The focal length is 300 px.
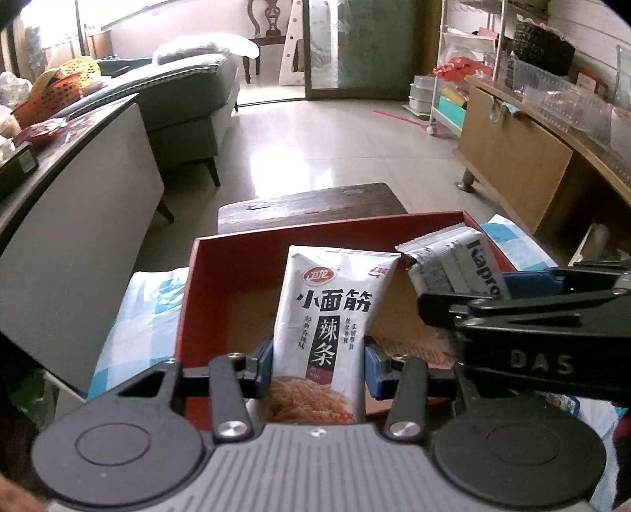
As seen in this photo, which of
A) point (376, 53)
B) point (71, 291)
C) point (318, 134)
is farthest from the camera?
point (376, 53)

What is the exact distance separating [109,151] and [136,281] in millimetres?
313

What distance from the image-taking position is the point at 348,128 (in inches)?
47.22

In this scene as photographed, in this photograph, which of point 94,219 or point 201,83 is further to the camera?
point 201,83

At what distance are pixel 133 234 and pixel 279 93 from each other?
5.170ft

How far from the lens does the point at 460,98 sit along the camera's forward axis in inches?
34.77

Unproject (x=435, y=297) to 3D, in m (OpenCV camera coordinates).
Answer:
(0.057, 0.011, 0.133)

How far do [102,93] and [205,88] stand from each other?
33.4 centimetres

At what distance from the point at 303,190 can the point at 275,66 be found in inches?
80.35

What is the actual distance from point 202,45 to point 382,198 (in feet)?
3.17

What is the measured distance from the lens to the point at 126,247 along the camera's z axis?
495 millimetres

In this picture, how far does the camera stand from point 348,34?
1.28 metres

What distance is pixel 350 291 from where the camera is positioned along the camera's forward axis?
0.14 meters

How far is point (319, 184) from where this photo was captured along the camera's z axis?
880 millimetres

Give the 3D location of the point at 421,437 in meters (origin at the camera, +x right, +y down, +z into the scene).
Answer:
(0.024, 0.038, 0.057)

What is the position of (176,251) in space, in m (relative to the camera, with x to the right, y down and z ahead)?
(-0.360, -0.055, 0.687)

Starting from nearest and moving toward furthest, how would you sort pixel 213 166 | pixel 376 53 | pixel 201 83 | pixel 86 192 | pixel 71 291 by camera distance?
pixel 71 291
pixel 86 192
pixel 201 83
pixel 213 166
pixel 376 53

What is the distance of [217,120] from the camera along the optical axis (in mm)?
762

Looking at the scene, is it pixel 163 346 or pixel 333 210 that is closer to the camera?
pixel 163 346

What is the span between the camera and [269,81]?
1.98m

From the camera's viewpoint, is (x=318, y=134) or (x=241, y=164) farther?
(x=318, y=134)

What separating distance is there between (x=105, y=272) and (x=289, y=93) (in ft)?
5.52

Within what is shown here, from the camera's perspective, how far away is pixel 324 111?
4.497 ft
